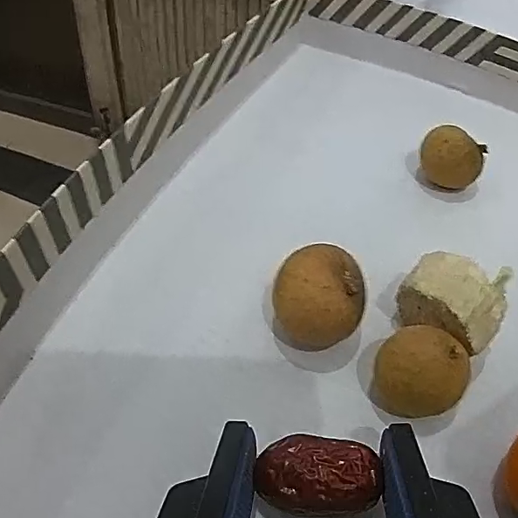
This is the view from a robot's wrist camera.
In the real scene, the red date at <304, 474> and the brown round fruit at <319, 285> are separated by 0.049 m, point to point.
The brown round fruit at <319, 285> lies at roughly 0.136 m from the camera.
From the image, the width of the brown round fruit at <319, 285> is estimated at 0.024 m.
